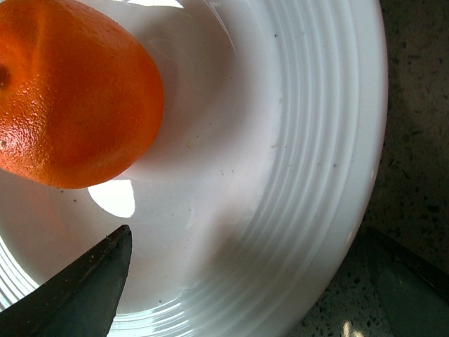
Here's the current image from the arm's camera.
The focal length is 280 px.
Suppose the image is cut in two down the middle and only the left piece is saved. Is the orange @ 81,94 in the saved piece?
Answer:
yes
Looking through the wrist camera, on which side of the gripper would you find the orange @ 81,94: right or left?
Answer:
left
